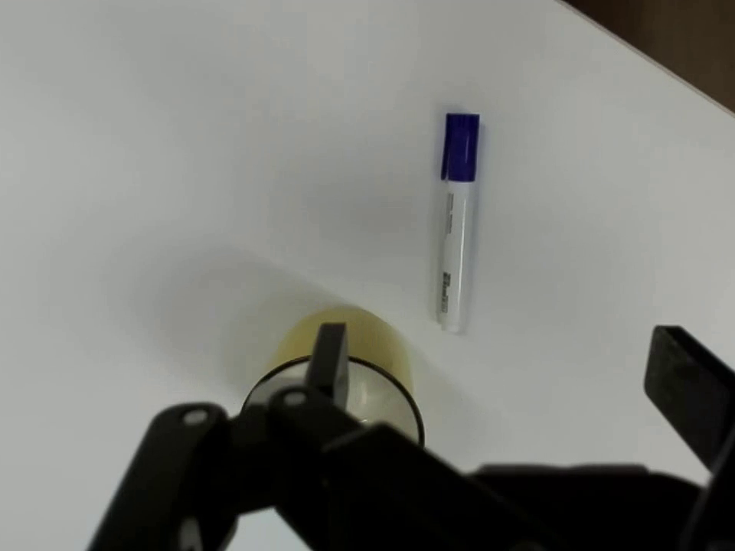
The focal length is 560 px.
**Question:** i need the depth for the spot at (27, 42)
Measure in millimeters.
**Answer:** 322 millimeters

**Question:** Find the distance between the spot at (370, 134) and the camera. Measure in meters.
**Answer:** 0.326 meters

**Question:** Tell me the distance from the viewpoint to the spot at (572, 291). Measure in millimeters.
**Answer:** 347 millimeters

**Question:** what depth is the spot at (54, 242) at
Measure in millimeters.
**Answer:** 356 millimeters

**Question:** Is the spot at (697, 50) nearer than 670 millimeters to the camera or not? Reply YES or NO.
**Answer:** NO

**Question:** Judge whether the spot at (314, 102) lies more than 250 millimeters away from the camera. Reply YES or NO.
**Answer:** YES

